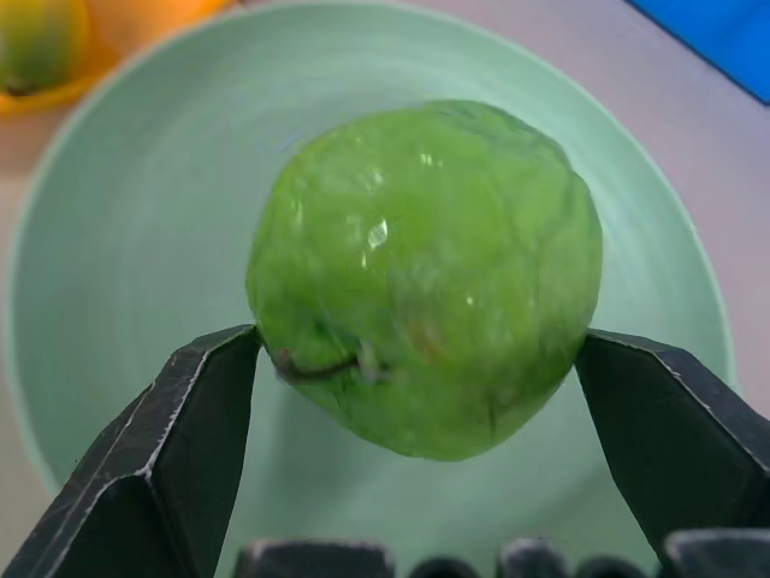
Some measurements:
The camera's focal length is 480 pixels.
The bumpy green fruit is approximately 6 centimeters in width.
